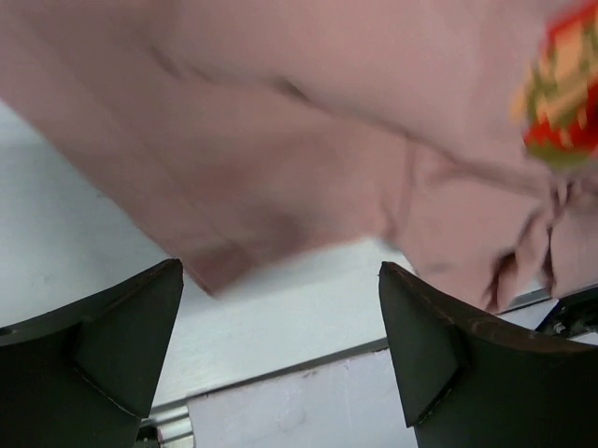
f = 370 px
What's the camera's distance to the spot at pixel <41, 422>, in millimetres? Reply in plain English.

It's 70 mm away.

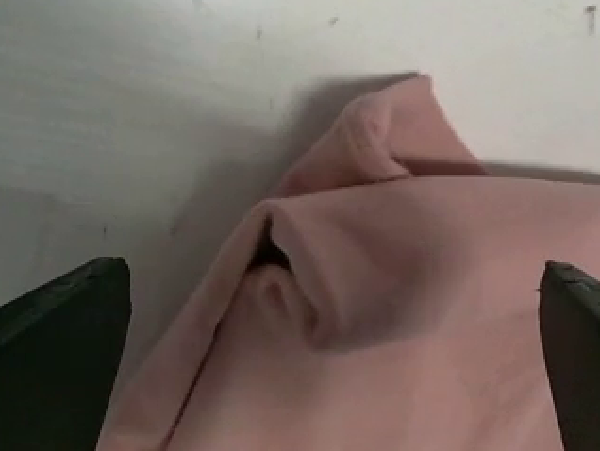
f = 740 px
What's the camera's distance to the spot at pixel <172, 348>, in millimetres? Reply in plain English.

It's 190 mm away.

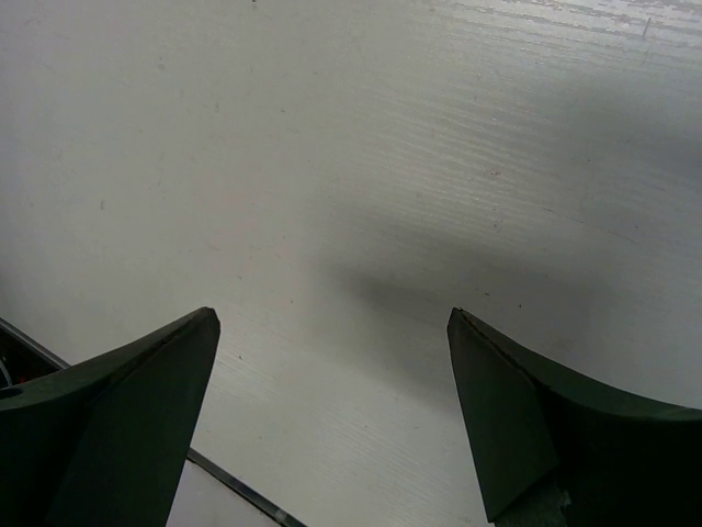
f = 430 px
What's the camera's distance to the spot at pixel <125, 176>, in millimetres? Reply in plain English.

It's 275 mm away.

